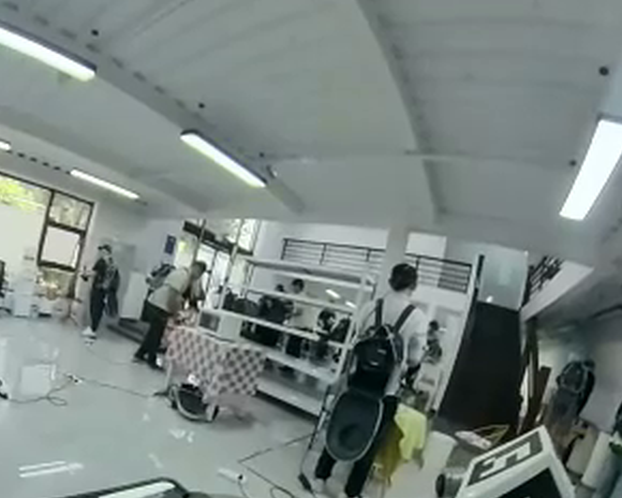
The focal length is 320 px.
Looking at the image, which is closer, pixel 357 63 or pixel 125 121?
pixel 357 63

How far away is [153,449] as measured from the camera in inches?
68.07

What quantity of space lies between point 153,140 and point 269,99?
5.797ft

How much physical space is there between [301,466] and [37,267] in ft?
17.775

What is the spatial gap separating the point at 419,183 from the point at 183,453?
133.26 inches

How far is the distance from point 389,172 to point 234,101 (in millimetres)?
1670

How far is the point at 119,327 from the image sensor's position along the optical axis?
17.095ft

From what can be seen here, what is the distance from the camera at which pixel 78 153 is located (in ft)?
12.321

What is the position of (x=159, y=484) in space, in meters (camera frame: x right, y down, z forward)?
(-0.328, 0.564, 0.581)

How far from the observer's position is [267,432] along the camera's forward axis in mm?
2818

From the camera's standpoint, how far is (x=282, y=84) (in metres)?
2.673

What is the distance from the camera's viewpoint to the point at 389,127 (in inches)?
117.19

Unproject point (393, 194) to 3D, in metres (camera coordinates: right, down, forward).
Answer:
(0.953, -0.634, 4.041)

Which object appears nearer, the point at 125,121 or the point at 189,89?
the point at 189,89

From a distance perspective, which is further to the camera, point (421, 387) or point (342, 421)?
point (421, 387)

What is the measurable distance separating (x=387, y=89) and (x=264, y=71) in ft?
2.973

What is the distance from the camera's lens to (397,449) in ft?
7.125

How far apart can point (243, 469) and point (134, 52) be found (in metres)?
3.361

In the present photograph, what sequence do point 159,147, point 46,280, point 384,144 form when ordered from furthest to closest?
point 46,280 > point 159,147 > point 384,144

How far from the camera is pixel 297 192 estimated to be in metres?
4.655

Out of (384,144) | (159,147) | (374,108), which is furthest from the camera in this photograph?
(159,147)

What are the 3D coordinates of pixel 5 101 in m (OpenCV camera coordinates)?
(-3.299, -2.061, 2.707)

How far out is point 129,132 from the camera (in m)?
3.567
